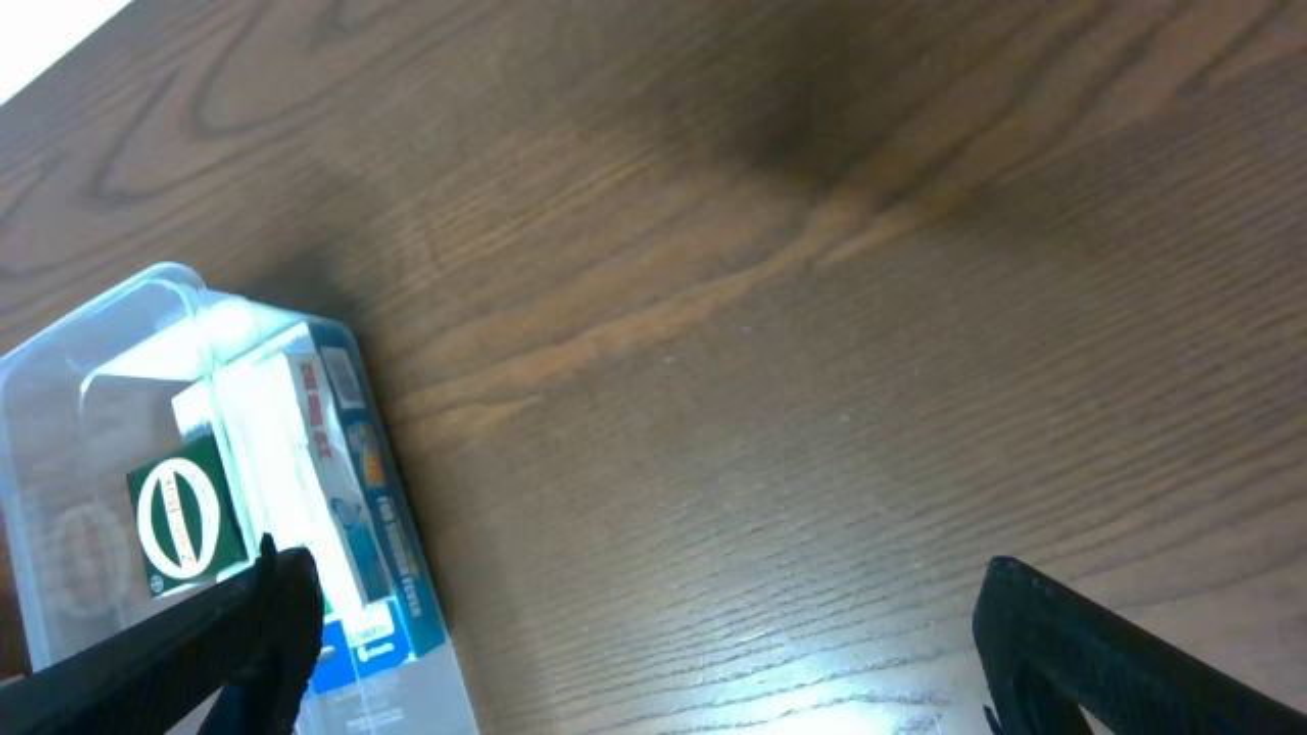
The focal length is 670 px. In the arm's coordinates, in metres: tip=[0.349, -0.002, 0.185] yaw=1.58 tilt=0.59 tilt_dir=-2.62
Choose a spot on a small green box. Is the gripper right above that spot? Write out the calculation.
Small green box: at (188, 531)
Going straight down, the gripper lands at: (793, 480)
Offset right in the image ~ -0.269 m
Offset up in the image ~ -0.028 m
Image right, in the arm's axes = (cos(yaw), sin(yaw)) = (cos(1.58), sin(1.58)) = (-0.009, 1.000)
Image up, in the arm's axes = (-sin(yaw), cos(yaw)) = (-1.000, -0.009)
Move = offset right * image right + offset up * image up = -0.269 * (-0.009, 1.000) + (-0.028) * (-1.000, -0.009) = (0.030, -0.269) m
Goal = tip + move = (0.349, -0.002) + (0.030, -0.269) = (0.379, -0.271) m
Length of the move = sqrt(0.030**2 + (-0.269)**2) = 0.271 m
Lined up (within 0.02 m)? 0.271 >= 0.02, so no
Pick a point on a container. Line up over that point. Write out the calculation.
Container: at (166, 337)
Going straight down, the gripper lands at: (793, 480)
Offset right in the image ~ -0.273 m
Offset up in the image ~ 0.063 m
Image right, in the arm's axes = (cos(yaw), sin(yaw)) = (cos(1.58), sin(1.58)) = (-0.009, 1.000)
Image up, in the arm's axes = (-sin(yaw), cos(yaw)) = (-1.000, -0.009)
Move = offset right * image right + offset up * image up = -0.273 * (-0.009, 1.000) + 0.063 * (-1.000, -0.009) = (-0.061, -0.274) m
Goal = tip + move = (0.349, -0.002) + (-0.061, -0.274) = (0.288, -0.276) m
Length of the move = sqrt((-0.061)**2 + (-0.274)**2) = 0.281 m
Already lined up (within 0.02 m)? 0.281 >= 0.02, so no
